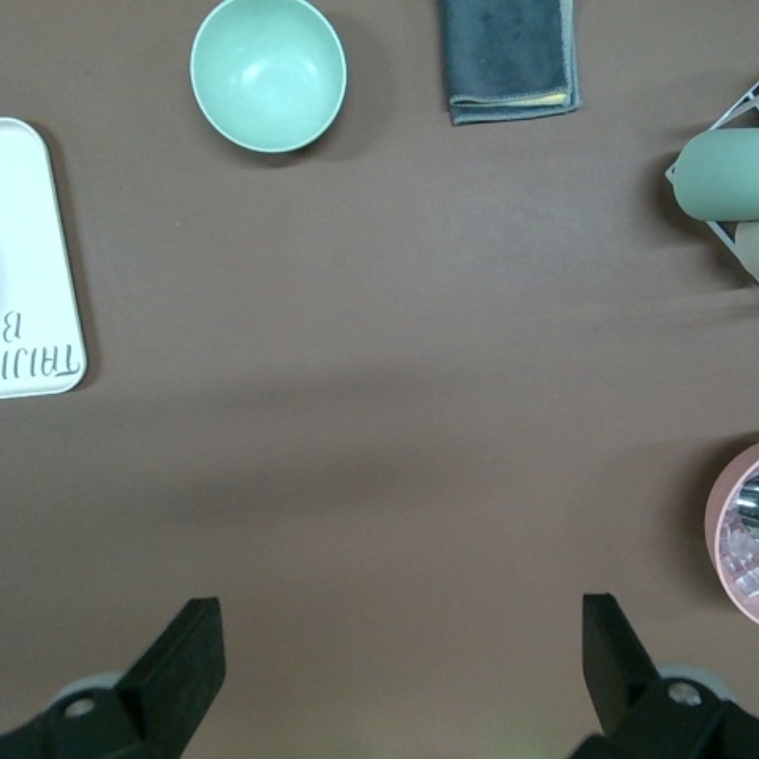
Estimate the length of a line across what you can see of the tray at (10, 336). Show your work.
True span ≈ 27.2 cm
Edge pixels: (11, 119), (11, 397)
Span in pixels = 397 - 119 = 278 px
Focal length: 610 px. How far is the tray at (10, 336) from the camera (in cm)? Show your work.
Distance from the camera = focal length × true span / span in pixels = 610 × 27.2 / 278 = 59.7 cm
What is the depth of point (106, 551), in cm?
64.9
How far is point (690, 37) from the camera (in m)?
0.576
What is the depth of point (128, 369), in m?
0.621
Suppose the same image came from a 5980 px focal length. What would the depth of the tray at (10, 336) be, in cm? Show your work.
Distance from the camera = focal length × true span / span in pixels = 5980 × 27.2 / 278 = 585.1 cm
